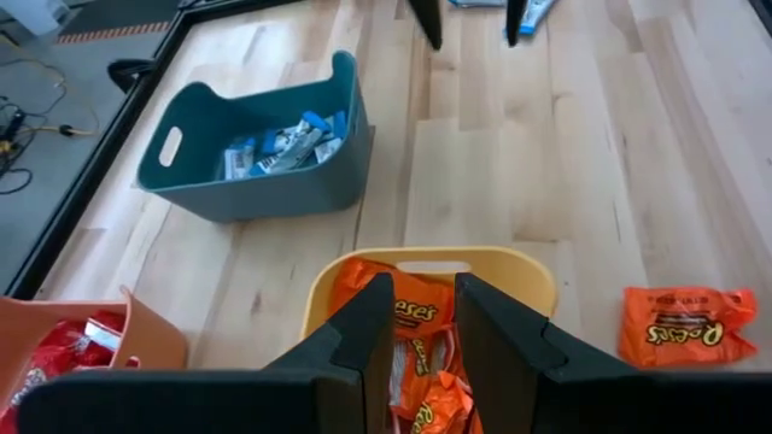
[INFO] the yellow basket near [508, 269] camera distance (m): 0.230
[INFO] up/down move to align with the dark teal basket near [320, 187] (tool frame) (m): down 0.028
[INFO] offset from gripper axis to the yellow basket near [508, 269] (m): right 0.060 and down 0.050
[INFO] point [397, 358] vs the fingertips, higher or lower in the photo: lower
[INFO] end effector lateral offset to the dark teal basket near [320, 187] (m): left 0.067
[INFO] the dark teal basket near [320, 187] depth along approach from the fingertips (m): 0.213
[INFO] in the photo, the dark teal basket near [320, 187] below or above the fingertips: above
